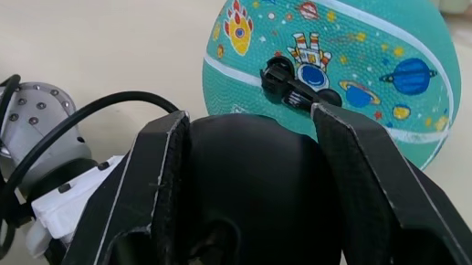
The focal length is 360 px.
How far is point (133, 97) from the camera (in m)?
0.219
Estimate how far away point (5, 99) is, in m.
0.224
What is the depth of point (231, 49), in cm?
23.9
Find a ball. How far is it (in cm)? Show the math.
Location: (333, 55)
Edge pixels: (215, 19), (461, 82)
Size in the image = √((461 − 215)² + (82 − 19)²) = 254 px
True size ≈ 16.0 cm
Depth = focal length × true size / size in the image = 360 × 16.0 / 254 = 22.7 cm
